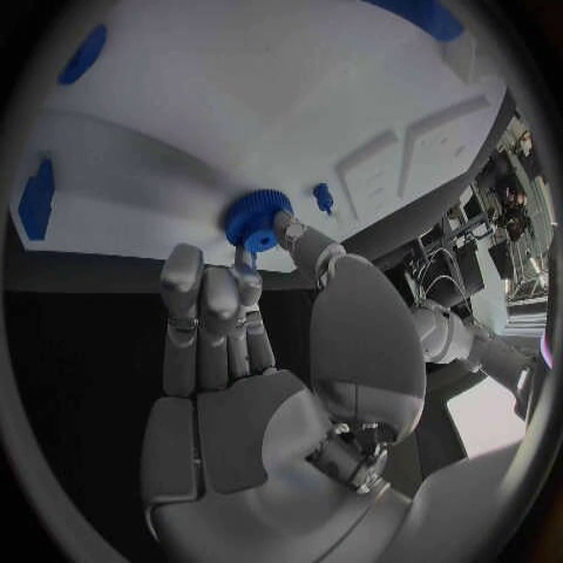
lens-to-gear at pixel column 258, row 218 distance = 118 mm
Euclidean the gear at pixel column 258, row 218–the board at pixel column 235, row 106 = 72 mm
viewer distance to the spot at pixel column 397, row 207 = 193 mm
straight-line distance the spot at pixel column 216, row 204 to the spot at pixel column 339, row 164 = 97 mm
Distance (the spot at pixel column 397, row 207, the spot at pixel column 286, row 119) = 227 mm
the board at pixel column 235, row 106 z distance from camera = 48 mm
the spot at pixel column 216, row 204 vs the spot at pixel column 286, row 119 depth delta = 46 mm
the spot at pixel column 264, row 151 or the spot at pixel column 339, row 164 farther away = the spot at pixel column 339, row 164
